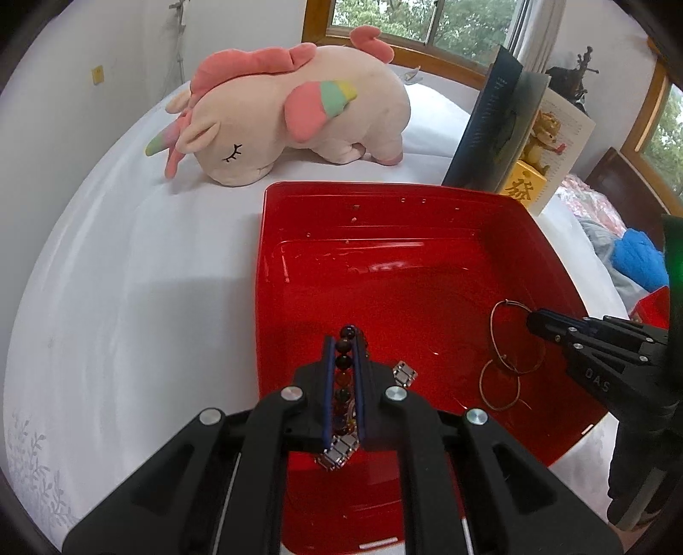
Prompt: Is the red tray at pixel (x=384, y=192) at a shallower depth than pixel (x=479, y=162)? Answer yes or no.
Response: yes

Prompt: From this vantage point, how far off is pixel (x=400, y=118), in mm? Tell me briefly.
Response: The depth of pixel (x=400, y=118) is 277 mm.

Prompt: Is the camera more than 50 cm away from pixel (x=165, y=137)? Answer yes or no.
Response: no

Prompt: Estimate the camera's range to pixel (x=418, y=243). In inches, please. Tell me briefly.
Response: Pixel (x=418, y=243) sits 10.1 in from the camera.

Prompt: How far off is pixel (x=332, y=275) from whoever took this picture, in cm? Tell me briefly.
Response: The camera sees pixel (x=332, y=275) at a depth of 22.5 cm.

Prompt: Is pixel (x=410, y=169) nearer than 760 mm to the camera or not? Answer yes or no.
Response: yes

